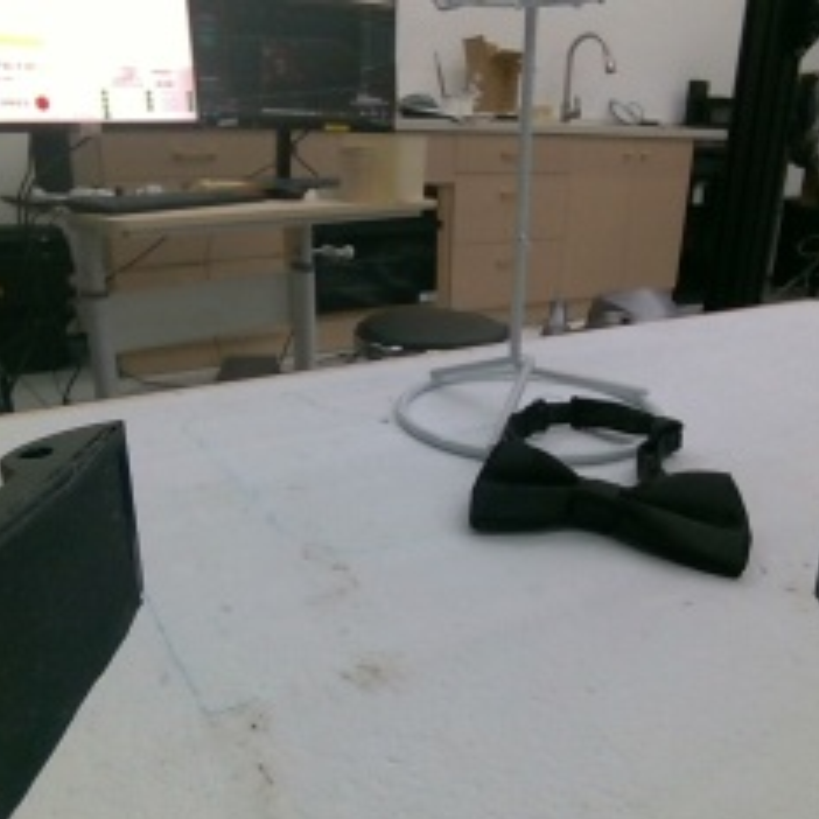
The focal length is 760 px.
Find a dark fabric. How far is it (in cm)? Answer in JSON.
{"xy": [677, 516], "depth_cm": 26.5}
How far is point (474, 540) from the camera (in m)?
0.273
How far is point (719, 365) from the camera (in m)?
0.491
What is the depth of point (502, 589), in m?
0.244
